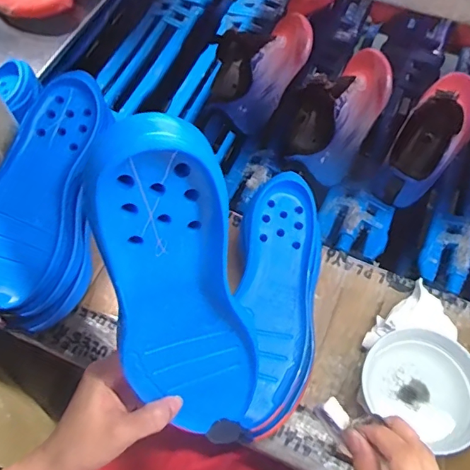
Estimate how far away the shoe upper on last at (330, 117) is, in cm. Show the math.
Edges: (380, 51), (310, 174)
Physical size: about 20.3 cm
Size in pixels = sqrt((380 - 310)^2 + (174 - 51)^2) = 142 px
Focal length: about 470 px
Depth = focal length * physical size / size in pixels = 470 * 20.3 / 142 = 67.2 cm
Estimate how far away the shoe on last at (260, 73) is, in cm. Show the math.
Edges: (302, 14), (231, 122)
Physical size: about 19.7 cm
Size in pixels = sqrt((302 - 231)^2 + (122 - 14)^2) = 129 px
Depth = focal length * physical size / size in pixels = 470 * 19.7 / 129 = 71.8 cm
